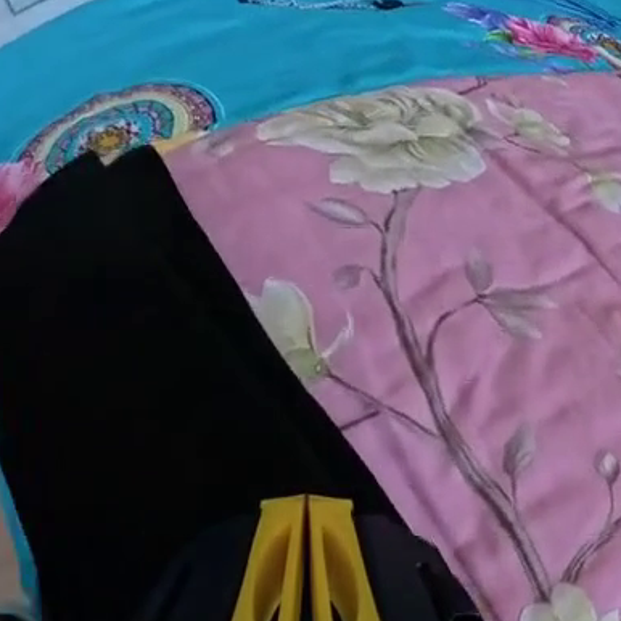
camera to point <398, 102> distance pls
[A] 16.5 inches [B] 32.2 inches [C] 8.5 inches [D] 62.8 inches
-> [A]
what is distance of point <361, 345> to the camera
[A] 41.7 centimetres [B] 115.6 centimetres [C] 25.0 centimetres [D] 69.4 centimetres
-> [C]
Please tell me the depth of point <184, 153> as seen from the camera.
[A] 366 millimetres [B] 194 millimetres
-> [A]
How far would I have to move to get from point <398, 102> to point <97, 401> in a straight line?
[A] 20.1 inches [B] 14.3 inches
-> [B]
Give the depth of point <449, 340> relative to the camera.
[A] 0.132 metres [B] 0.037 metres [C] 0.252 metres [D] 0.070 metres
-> [C]
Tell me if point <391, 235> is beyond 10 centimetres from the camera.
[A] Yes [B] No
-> [A]
